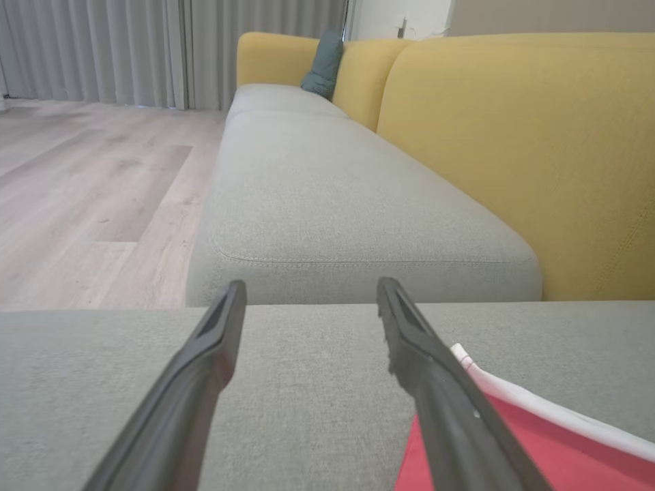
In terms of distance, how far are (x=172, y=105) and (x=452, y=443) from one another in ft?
12.05

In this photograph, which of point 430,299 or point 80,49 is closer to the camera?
point 430,299

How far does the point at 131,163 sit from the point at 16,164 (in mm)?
513

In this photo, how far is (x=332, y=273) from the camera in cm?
44.9

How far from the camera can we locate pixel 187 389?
0.06 m

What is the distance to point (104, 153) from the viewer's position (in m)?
1.75

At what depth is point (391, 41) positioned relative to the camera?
1.47 meters

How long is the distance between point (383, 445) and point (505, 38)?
3.115 ft

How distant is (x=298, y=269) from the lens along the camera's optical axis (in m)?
0.44

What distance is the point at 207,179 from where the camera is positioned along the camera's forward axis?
5.245ft

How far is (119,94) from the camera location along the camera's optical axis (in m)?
3.00

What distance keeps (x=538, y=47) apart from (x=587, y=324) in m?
0.61

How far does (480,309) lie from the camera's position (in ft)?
1.10

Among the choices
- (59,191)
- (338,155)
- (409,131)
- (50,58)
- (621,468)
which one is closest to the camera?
(621,468)

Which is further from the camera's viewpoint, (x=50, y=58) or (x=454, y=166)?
(x=50, y=58)

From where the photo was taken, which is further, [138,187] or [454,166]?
[138,187]

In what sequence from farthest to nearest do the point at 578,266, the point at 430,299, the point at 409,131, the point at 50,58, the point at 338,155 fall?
1. the point at 50,58
2. the point at 409,131
3. the point at 338,155
4. the point at 578,266
5. the point at 430,299

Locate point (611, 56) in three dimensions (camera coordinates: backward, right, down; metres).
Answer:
(-0.529, 0.442, -0.294)

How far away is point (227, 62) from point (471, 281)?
131.19 inches

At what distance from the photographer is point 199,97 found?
3178 mm

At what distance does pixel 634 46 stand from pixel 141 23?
3.46 m

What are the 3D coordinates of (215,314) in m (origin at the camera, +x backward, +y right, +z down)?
(-0.087, -0.030, 0.019)

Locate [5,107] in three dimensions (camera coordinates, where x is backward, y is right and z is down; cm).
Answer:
(-233.3, -243.4, -105.3)
